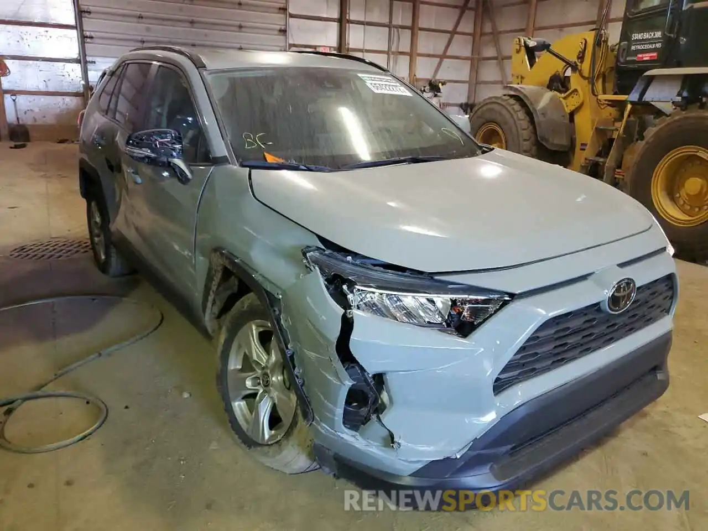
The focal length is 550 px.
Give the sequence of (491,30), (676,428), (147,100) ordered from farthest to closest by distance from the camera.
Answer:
1. (491,30)
2. (147,100)
3. (676,428)

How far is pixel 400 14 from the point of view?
1468 centimetres

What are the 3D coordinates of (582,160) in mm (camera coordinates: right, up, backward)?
(2786, 1286, -6695)

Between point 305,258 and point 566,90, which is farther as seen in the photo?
point 566,90

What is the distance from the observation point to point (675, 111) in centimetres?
509

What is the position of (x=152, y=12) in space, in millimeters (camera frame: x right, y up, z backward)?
(-4503, 5655, -12281)

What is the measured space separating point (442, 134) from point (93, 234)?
2.94 m

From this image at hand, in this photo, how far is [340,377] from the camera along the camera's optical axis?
5.29 feet

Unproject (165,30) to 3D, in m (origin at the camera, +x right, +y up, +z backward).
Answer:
(-4.30, 5.34, -12.48)

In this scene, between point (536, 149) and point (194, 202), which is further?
point (536, 149)

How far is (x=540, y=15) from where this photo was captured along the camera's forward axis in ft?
44.8

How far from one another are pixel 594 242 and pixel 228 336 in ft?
4.69

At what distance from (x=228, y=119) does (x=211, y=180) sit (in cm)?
33

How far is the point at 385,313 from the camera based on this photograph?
1.60m

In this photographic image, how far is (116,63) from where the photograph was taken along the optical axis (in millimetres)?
3805

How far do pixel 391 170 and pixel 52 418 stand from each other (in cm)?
193

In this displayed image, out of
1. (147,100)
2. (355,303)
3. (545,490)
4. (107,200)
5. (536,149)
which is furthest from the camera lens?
(536,149)

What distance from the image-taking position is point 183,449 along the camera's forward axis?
2.34 metres

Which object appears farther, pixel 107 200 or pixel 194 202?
pixel 107 200

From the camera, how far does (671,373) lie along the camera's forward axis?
3061mm

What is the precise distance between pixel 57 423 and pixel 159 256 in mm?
918

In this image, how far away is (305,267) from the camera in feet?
5.64

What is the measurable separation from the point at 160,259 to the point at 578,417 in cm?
212
